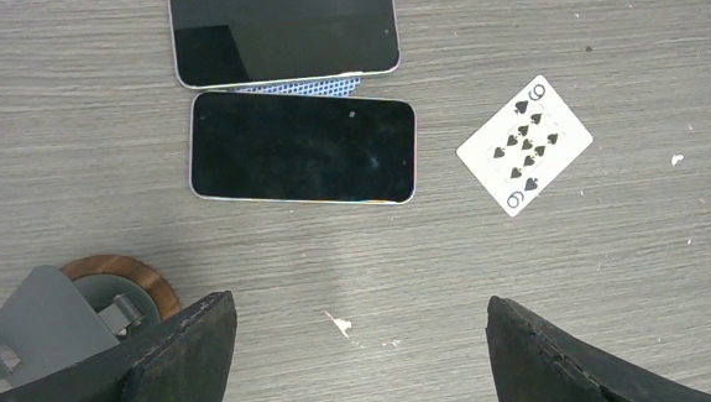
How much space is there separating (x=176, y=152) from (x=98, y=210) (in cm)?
6.1

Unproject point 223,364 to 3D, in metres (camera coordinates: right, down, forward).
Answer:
(-0.035, 0.043, 0.139)

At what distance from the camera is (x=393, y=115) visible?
363 mm

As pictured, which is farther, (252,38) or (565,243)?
(565,243)

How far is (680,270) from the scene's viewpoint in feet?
1.283

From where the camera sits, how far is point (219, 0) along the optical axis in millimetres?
356

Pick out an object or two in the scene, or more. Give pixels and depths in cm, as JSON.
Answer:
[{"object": "blue-backed card", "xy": [304, 87], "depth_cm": 36.4}]

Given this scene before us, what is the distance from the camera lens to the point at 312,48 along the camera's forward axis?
360 millimetres

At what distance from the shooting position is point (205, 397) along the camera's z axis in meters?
0.122

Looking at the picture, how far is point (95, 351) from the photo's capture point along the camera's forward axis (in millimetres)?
246

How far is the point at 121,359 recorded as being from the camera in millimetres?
94

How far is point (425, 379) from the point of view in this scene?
35.8cm

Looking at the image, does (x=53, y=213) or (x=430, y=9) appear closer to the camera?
(x=53, y=213)

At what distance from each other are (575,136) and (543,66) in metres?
0.056

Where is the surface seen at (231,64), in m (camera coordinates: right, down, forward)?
(-0.079, -0.087, 0.353)

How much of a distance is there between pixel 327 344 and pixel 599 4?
1.042ft

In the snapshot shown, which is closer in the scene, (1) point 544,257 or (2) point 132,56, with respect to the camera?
(2) point 132,56

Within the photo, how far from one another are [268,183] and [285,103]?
5.4cm
